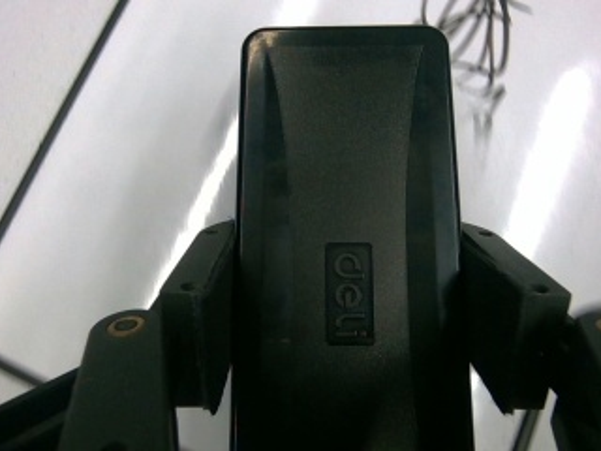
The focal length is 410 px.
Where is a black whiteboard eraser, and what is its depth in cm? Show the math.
Pixel: (346, 245)
Endpoints: (239, 237), (459, 237)
Apparent size = 459 - 239 = 220 px
Real size ≈ 4.4 cm
Depth = focal length × real size / apparent size = 410 × 4.4 / 220 = 8.2 cm
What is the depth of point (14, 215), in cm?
12.7
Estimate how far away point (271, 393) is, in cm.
7.6
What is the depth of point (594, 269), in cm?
11.2
